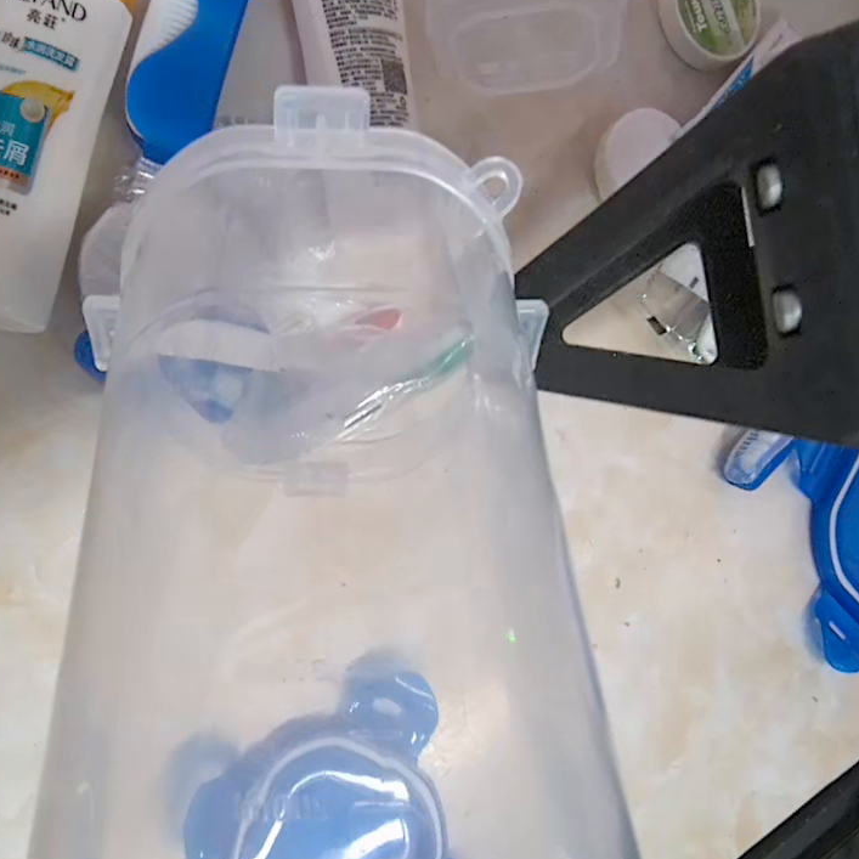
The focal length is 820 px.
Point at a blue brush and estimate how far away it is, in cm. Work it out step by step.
Position in the image: (197, 23)
Edge pixels: (145, 17), (236, 45)
Apparent size = sqrt((236 - 145)^2 + (45 - 17)^2) = 95 px
Actual size ≈ 3.0 cm
Depth = focal length * actual size / apparent size = 820 * 3.0 / 95 = 25.9 cm
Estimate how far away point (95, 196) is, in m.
0.27
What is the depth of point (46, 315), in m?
0.25
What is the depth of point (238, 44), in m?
0.29
